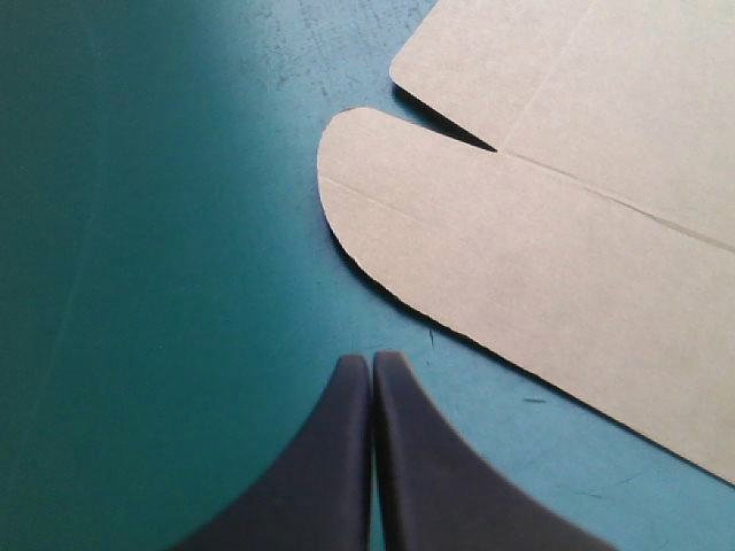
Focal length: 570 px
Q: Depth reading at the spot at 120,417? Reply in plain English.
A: It's roughly 26.2 cm from the lens.
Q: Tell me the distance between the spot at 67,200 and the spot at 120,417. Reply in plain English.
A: Somewhere around 14.9 cm.
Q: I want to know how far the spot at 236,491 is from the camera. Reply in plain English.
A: I'd estimate 23.8 cm.
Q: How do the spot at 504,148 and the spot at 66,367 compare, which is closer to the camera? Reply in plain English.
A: The spot at 66,367, it seems.
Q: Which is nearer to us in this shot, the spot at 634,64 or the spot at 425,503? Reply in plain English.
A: Looks like the spot at 425,503.
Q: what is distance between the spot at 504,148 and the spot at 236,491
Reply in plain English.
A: Close to 22.4 cm.
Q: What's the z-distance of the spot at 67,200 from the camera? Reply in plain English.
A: Looks like 34.3 cm.
